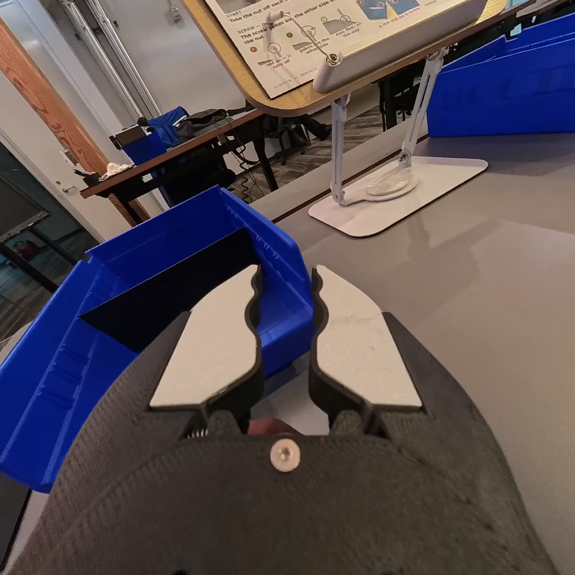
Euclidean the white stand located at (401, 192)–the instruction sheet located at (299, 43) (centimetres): 22
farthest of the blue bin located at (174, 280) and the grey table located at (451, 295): blue bin
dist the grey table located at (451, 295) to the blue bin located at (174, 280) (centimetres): 27
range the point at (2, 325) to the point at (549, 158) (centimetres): 447
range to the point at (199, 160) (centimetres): 151
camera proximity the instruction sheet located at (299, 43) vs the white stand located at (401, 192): instruction sheet
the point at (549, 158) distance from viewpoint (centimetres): 30
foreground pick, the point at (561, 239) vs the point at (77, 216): point at (561, 239)
